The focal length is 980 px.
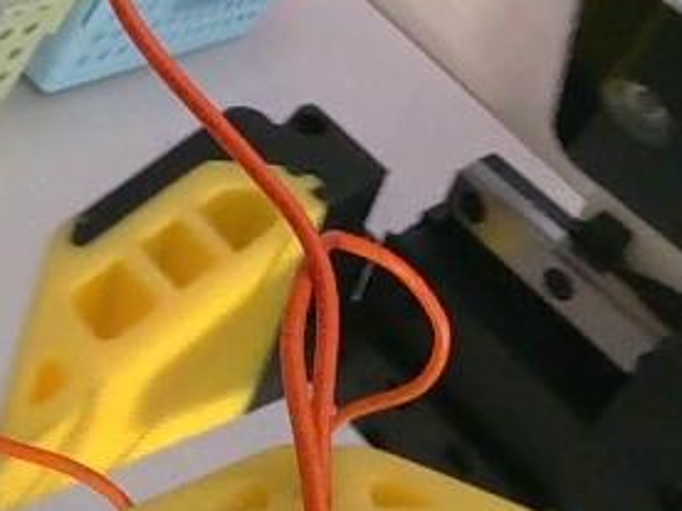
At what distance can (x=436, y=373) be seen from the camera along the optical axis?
0.540ft

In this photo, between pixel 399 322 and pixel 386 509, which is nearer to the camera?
pixel 386 509

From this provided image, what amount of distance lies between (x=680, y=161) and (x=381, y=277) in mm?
78

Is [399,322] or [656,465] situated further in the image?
[399,322]

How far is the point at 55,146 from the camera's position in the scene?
1.459 feet

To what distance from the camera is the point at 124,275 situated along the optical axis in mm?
149

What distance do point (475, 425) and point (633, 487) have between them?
2.9cm

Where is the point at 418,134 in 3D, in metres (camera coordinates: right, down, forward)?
(0.053, -0.083, 0.662)

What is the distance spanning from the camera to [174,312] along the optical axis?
14.6 cm

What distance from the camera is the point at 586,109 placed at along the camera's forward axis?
0.118 meters

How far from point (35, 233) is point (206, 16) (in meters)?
0.178

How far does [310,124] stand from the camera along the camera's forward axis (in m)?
0.170

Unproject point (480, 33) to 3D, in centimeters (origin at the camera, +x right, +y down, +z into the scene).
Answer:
(11.1, -17.7, 76.3)

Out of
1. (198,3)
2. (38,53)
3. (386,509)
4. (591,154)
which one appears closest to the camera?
(386,509)

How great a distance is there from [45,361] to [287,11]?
0.564 metres

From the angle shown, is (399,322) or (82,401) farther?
(399,322)

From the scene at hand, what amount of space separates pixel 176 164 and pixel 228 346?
0.031 meters

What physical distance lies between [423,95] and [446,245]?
544 mm

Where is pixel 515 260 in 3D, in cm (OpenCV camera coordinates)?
(3.0, 0.0, 16.9)

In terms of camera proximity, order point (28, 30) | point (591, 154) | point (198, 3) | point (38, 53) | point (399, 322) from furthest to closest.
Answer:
1. point (198, 3)
2. point (38, 53)
3. point (28, 30)
4. point (399, 322)
5. point (591, 154)

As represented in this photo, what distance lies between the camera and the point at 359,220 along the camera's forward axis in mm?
169

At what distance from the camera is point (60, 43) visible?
0.435 metres

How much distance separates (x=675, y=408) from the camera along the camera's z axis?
0.144 metres
